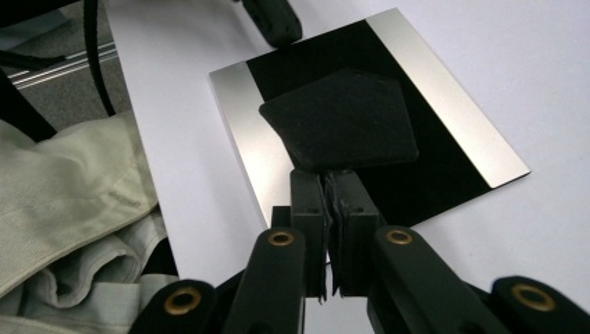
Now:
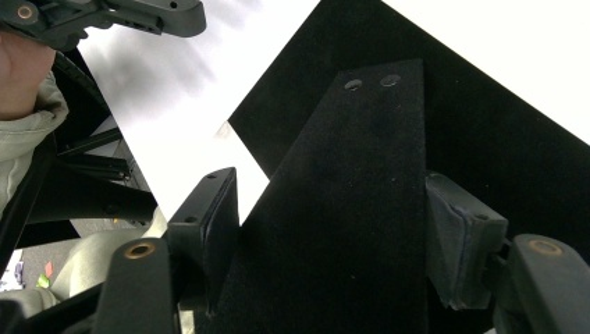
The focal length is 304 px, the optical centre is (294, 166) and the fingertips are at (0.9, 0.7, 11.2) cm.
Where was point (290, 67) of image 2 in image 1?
[312, 50]
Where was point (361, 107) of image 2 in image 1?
[364, 82]
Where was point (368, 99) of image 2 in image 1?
[368, 84]
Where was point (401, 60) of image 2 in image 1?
[387, 76]
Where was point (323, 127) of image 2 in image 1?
[339, 84]
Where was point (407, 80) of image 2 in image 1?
[391, 85]
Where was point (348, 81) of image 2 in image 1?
[354, 71]
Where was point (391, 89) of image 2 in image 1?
[381, 84]
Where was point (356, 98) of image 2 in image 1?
[361, 81]
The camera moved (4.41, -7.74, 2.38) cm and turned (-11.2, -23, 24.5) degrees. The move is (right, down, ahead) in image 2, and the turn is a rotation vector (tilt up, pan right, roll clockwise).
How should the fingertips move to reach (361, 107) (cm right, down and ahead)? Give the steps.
In image 1: (364, 82)
Lens distortion: small
With the camera's turn undone = (364, 82) rotated by (11.2, 23, -24.5) degrees = (452, -67)
Shift in y = -67 − 107 = -174 px
Pixels from centre = -67 − 166 = -233 px
Depth = (focal length × move down − pixels from centre × move ahead) ÷ shift = (304 × (-7.74) − (-233) × 2.38) ÷ (-174) = (-2352.96 − (-554.54)) ÷ (-174) = -1798.42 ÷ (-174) = 10.3 cm
Right of the camera = (x − centre x) × depth ÷ focal length = (361 − 294) × 10.3 ÷ 304 = 2.3 cm
Down from the camera = (y − centre y) × depth ÷ focal length = (107 − 166) × 10.3 ÷ 304 = -2.0 cm
From the fingertips = (right, down, depth) − fingertips = (2.3, -2.0, 10.3) − (0.9, 0.7, 11.2) = (1.4, -2.7, -0.9) cm
Between the fingers? no
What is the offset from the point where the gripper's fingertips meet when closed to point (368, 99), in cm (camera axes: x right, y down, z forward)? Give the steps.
In image 1: (368, 84)
Lens distortion: small
With the camera's turn undone = (368, 84) rotated by (11.2, 23, -24.5) degrees = (459, -68)
Shift in y = -68 − 99 = -167 px
Pixels from centre = -68 − 166 = -234 px
Depth = (focal length × move down − pixels from centre × move ahead) ÷ shift = (304 × (-7.74) − (-234) × 2.38) ÷ (-167) = (-2352.96 − (-556.92)) ÷ (-167) = -1796.04 ÷ (-167) = 10.8 cm
Right of the camera = (x − centre x) × depth ÷ focal length = (368 − 294) × 10.8 ÷ 304 = 2.6 cm
Down from the camera = (y − centre y) × depth ÷ focal length = (99 − 166) × 10.8 ÷ 304 = -2.4 cm
From the fingertips = (right, down, depth) − fingertips = (2.6, -2.4, 10.8) − (0.9, 0.7, 11.2) = (1.7, -3.1, -0.4) cm
Between the fingers? no
